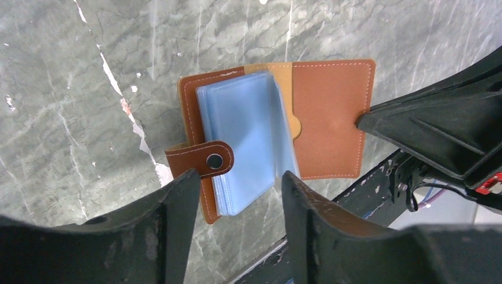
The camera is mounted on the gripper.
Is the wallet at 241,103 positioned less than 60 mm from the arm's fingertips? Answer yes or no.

yes

